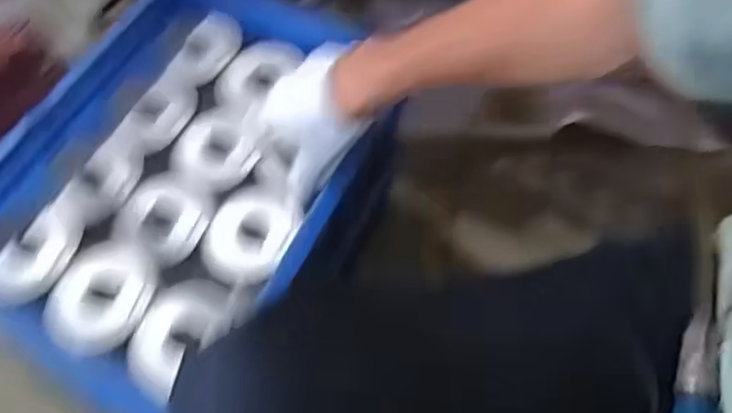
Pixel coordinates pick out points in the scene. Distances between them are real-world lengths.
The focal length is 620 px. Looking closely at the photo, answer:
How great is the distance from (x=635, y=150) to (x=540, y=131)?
0.424 feet

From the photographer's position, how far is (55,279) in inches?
20.82

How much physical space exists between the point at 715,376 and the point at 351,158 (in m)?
0.29

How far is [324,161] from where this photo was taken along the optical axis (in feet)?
1.71

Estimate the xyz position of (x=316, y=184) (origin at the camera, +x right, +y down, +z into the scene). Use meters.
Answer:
(-0.044, -0.019, 0.545)

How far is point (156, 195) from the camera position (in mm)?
578

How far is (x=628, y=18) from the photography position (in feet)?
1.30

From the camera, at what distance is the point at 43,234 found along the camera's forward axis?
1.786ft

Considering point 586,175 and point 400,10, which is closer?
point 586,175

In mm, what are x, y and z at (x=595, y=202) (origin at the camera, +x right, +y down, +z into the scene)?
(311, -6, 872)

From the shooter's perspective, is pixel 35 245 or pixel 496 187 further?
pixel 496 187

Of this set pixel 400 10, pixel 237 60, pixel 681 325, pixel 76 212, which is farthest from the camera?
pixel 400 10

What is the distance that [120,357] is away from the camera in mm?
504

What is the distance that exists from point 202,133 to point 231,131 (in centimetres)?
3.0

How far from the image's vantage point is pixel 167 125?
2.019 feet

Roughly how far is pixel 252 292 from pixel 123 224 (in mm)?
136

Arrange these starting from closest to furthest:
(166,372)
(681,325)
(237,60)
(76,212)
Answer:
(681,325) → (166,372) → (76,212) → (237,60)

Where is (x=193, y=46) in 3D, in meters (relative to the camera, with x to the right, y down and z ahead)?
(-0.187, -0.173, 0.656)

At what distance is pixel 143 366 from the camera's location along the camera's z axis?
504mm

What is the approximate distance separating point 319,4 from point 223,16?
0.38 meters

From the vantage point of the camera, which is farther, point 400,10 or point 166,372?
point 400,10

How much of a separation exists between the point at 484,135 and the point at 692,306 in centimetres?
52.2

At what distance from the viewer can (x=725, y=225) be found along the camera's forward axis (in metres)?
0.47
